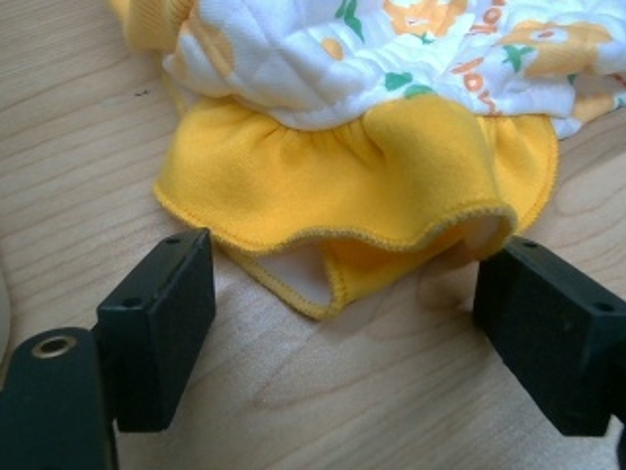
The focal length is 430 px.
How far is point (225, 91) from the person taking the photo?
10.3 centimetres

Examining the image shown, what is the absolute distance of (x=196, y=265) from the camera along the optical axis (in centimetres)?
8.1

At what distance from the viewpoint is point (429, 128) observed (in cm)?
8.7

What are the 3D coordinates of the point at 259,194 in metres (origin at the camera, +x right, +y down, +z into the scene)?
(-0.013, -0.010, 0.105)

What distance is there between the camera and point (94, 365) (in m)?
0.057

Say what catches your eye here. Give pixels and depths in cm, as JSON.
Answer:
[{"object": "yellow hem", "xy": [351, 187], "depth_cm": 10.0}]

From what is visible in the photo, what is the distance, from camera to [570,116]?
0.428ft

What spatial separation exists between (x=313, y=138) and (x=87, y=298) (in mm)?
70

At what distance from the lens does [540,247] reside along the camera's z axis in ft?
0.274

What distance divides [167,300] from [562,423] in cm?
6.7

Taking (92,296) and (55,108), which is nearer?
(92,296)

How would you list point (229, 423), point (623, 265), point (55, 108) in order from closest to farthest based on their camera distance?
1. point (229, 423)
2. point (623, 265)
3. point (55, 108)

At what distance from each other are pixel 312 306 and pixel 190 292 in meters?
0.035

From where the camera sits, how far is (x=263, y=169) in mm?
105

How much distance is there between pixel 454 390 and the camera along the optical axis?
0.324 ft

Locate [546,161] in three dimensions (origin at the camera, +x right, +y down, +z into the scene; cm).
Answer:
(6.3, -2.0, 11.5)

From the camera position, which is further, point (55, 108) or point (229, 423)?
point (55, 108)

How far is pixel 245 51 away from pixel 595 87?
11.3cm
